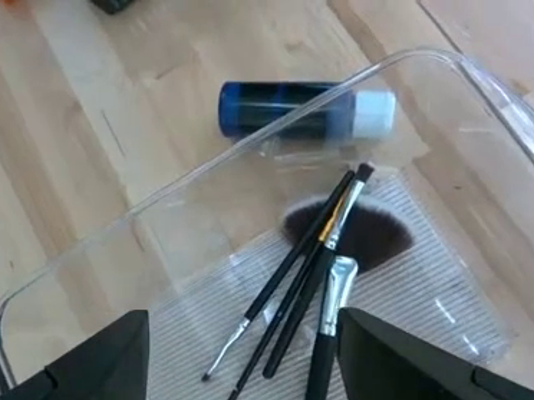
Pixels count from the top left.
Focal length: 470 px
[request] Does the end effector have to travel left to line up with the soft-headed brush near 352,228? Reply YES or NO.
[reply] NO
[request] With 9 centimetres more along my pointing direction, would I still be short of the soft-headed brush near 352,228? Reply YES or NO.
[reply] YES
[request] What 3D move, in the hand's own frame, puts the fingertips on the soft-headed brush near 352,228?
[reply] right 7.1 centimetres; down 2.2 centimetres; forward 15.9 centimetres
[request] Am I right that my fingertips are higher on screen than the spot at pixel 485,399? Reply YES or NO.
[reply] YES
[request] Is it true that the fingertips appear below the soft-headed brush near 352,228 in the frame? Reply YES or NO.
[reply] YES
